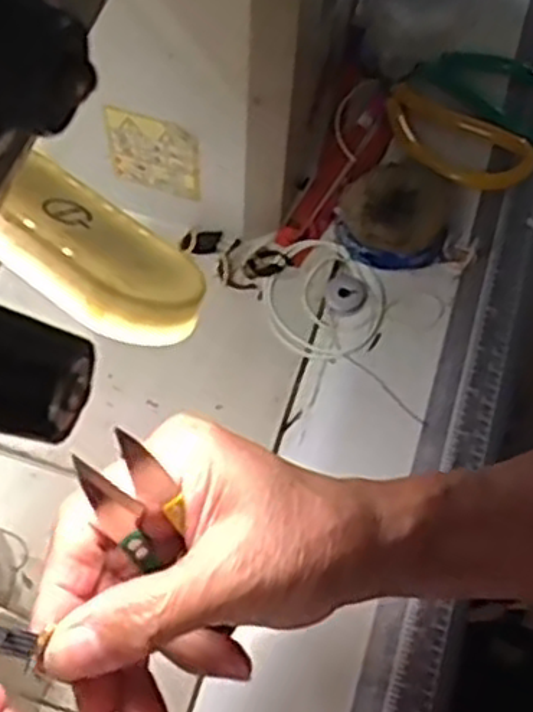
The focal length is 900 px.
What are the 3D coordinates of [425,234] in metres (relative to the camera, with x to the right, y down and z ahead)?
(0.087, -0.066, 0.487)

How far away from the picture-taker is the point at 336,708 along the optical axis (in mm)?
408

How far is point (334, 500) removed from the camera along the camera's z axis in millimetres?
277

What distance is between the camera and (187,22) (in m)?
0.368

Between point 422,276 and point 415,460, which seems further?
point 422,276

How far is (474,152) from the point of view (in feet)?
1.770

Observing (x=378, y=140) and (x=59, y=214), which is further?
(x=378, y=140)

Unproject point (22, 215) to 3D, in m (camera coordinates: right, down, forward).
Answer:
(-0.056, -0.032, 0.207)

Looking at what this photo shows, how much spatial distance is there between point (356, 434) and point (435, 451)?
0.133 feet

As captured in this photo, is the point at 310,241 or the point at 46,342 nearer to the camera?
the point at 46,342

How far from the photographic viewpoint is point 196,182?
46.8cm

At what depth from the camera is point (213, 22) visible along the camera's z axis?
1.199 feet

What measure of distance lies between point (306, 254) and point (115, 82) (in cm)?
14.8

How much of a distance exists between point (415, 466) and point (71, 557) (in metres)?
0.233

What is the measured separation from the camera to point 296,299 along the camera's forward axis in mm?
492

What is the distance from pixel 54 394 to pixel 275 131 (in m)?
0.305

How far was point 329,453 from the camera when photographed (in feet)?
1.506

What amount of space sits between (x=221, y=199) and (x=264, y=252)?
41 mm

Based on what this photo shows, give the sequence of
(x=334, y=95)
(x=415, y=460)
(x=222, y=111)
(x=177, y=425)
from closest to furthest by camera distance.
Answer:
(x=177, y=425) < (x=222, y=111) < (x=415, y=460) < (x=334, y=95)

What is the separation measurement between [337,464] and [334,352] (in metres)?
0.062

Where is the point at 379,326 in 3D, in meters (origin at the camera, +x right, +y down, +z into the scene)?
(0.061, -0.016, 0.487)

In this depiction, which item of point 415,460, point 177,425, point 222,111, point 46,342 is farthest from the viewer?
point 415,460

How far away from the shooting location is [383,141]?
21.37 inches
